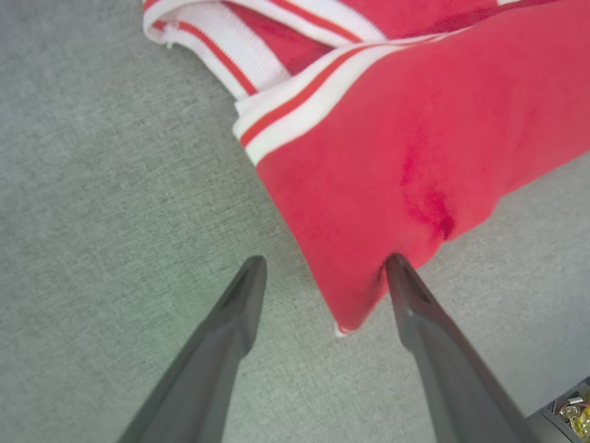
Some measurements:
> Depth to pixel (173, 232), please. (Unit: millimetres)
I'd estimate 124mm.
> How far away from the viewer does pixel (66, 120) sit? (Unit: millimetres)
It's 116mm away.
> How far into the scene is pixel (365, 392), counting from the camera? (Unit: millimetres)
152mm or so.
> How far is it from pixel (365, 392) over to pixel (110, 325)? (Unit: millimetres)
About 120mm apart.
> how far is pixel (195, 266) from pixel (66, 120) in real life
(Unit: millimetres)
It comes to 70mm.
